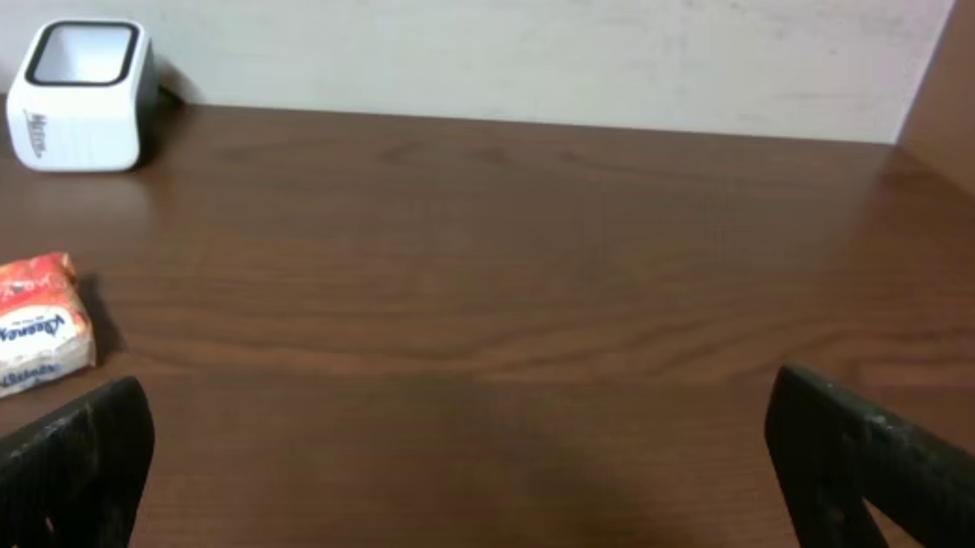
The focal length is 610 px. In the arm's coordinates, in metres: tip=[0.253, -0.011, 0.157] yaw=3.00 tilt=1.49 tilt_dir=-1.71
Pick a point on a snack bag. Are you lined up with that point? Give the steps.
Snack bag: pixel (30, 345)
Going straight down, the gripper lands: below the image
Gap right in the image ≈ -0.186 m
Gap up in the image ≈ 0.145 m
Image right, in the arm's axes = (cos(yaw), sin(yaw)) = (cos(3.00), sin(3.00)) = (-0.990, 0.141)
Image up, in the arm's axes = (-sin(yaw), cos(yaw)) = (-0.141, -0.990)
Move = gap right · image right + gap up · image up = -0.186 · (-0.990, 0.141) + 0.145 · (-0.141, -0.990) = (0.164, -0.170) m
Target = tip + move = (0.253, -0.011) + (0.164, -0.170) = (0.417, -0.181) m
Length of the move = √(0.164² + (-0.170)²) = 0.236 m
Lined up (within 0.02 m)? 0.236 ≥ 0.02, so no
